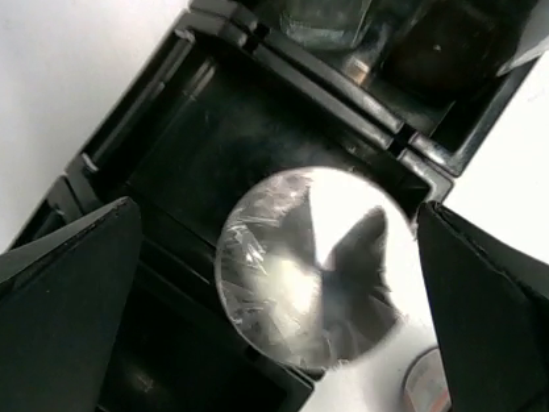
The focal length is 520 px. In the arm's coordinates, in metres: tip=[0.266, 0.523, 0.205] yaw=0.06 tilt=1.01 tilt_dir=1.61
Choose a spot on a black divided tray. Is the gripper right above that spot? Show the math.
Black divided tray: at (313, 92)
Going straight down, the gripper lands at: (280, 211)
Error right in the picture: about 0.015 m
Error up in the picture: about 0.059 m
Picture right, in the arm's axes = (cos(yaw), sin(yaw)) = (cos(0.06), sin(0.06)) = (0.998, 0.060)
Picture up, in the arm's axes = (-sin(yaw), cos(yaw)) = (-0.060, 0.998)
Move = error right * picture right + error up * picture up = 0.015 * (0.998, 0.060) + 0.059 * (-0.060, 0.998) = (0.011, 0.060) m
Target = tip + move = (0.266, 0.523) + (0.011, 0.060) = (0.277, 0.583) m
Length of the move = sqrt(0.011^2 + 0.060^2) = 0.061 m
Lined up (within 0.02 m)? 0.061 >= 0.02, so no
